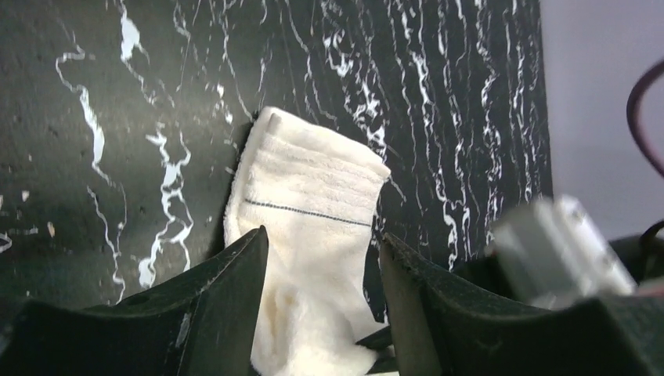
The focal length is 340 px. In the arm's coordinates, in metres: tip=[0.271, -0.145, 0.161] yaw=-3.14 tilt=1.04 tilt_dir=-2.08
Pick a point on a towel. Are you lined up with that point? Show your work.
Towel: pixel (310, 175)
Where the gripper would land if it went straight down: (204, 212)
Offset right in the picture ≈ 0.089 m
Offset up in the picture ≈ 0.030 m
Picture right, in the arm's axes = (cos(yaw), sin(yaw)) = (cos(-3.14), sin(-3.14)) = (-1.000, -0.002)
Picture up, in the arm's axes = (-sin(yaw), cos(yaw)) = (0.002, -1.000)
Move = offset right × picture right + offset up × picture up = 0.089 × (-1.000, -0.002) + 0.030 × (0.002, -1.000) = (-0.089, -0.030) m
Goal = tip + move = (0.271, -0.145) + (-0.089, -0.030) = (0.182, -0.175) m
Distance to move = √((-0.089)² + (-0.030)²) = 0.094 m
Lined up (within 0.02 m)? 0.094 ≥ 0.02, so no
